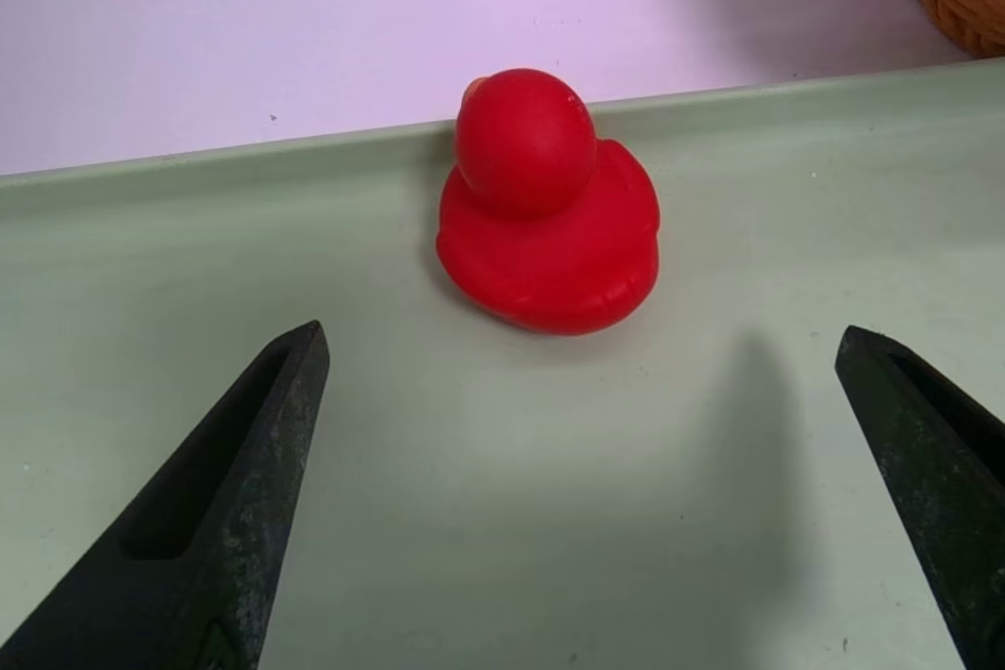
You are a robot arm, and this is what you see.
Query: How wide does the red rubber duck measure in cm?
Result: 4.6 cm.
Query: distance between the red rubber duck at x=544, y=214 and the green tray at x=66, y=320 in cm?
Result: 11.5 cm.
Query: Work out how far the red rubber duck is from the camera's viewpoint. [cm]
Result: 13.4 cm.
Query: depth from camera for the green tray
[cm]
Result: 15.9 cm.
